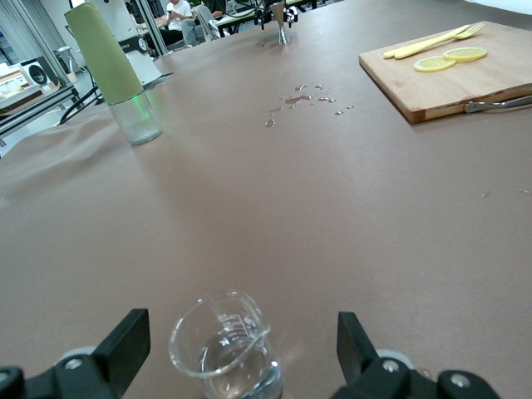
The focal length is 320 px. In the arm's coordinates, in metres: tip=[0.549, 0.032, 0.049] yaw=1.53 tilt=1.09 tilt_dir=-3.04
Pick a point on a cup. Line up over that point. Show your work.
Cup: at (219, 347)
Going straight down, the gripper lands at: (272, 364)
Gap right in the image: about -0.035 m
Gap up in the image: about 0.015 m
Image right, in the arm's axes = (cos(yaw), sin(yaw)) = (cos(1.53), sin(1.53)) = (0.041, 0.999)
Image up, in the arm's axes = (-sin(yaw), cos(yaw)) = (-0.999, 0.041)
Move = gap right * image right + gap up * image up = -0.035 * (0.041, 0.999) + 0.015 * (-0.999, 0.041) = (-0.016, -0.034) m
New position = tip + move = (0.549, 0.032) + (-0.016, -0.034) = (0.533, -0.002) m
Distance to move = sqrt((-0.016)^2 + (-0.034)^2) = 0.038 m
Lined up already (within 0.02 m)? 0.038 >= 0.02, so no
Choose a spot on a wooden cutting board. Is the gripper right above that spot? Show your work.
Wooden cutting board: at (426, 96)
Going straight down, the gripper lands at: (272, 364)
Gap right in the image: about 0.215 m
Gap up in the image: about 0.308 m
Image right, in the arm's axes = (cos(yaw), sin(yaw)) = (cos(1.53), sin(1.53)) = (0.041, 0.999)
Image up, in the arm's axes = (-sin(yaw), cos(yaw)) = (-0.999, 0.041)
Move = gap right * image right + gap up * image up = 0.215 * (0.041, 0.999) + 0.308 * (-0.999, 0.041) = (-0.299, 0.227) m
New position = tip + move = (0.549, 0.032) + (-0.299, 0.227) = (0.250, 0.259) m
Distance to move = sqrt((-0.299)^2 + 0.227^2) = 0.375 m
Lined up (within 0.02 m)? 0.375 >= 0.02, so no
